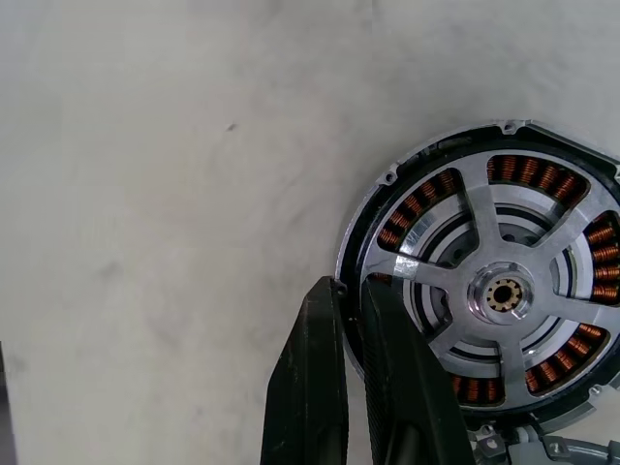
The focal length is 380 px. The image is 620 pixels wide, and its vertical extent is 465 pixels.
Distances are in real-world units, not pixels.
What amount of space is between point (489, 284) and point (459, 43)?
0.078 meters

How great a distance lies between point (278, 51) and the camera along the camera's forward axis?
0.375ft

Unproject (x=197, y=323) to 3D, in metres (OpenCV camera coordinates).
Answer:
(-0.034, 0.029, 0.120)

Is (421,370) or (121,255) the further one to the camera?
(121,255)

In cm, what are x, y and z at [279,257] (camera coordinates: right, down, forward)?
(-0.8, 0.8, 12.1)

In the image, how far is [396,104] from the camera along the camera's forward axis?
12.0 centimetres

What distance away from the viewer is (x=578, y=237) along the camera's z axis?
96mm

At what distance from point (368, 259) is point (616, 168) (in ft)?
0.219

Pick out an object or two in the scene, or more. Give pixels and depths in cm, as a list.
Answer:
- spoked rotor (505, 291): 9.7 cm

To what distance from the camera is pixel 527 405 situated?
102mm

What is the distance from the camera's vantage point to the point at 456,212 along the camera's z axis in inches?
3.87

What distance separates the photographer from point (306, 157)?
4.67 inches

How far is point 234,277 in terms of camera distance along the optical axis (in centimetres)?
12.0

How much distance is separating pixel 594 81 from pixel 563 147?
52mm

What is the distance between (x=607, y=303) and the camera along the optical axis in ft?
0.323

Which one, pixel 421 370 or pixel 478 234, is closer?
pixel 421 370

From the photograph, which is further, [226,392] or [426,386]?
[226,392]

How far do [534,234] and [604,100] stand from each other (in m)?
0.069
